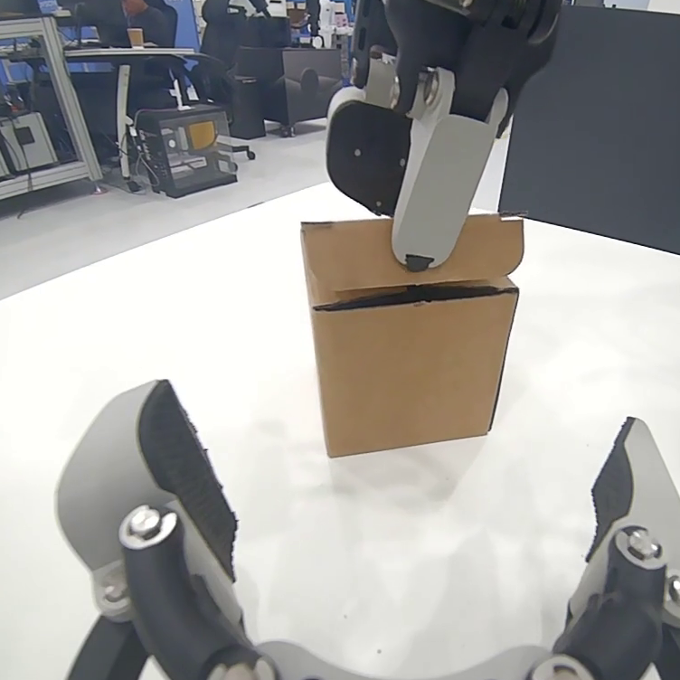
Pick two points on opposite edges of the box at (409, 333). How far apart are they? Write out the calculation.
Real size ≈ 8.4 cm
Edges: (314, 340), (510, 326)
Apparent size = √((510 - 314)² + (340 - 326)²) = 196 px
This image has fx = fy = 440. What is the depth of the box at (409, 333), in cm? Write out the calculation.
Depth = focal length × real size / apparent size = 440 × 8.4 / 196 = 18.9 cm
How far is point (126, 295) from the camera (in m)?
0.33
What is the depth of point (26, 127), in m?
2.28
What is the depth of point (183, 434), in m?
0.10
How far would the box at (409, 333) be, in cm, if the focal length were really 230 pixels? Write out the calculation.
Depth = focal length × real size / apparent size = 230 × 8.4 / 196 = 9.9 cm
